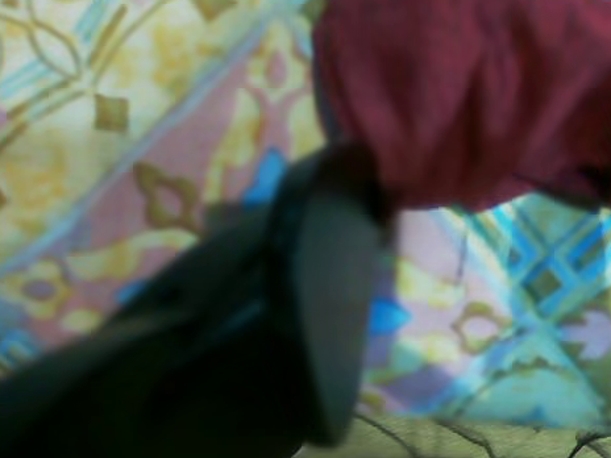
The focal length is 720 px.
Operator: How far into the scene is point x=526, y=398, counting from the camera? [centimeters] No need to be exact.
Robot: 15 centimeters
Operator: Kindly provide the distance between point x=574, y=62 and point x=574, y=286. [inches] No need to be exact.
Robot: 2 inches
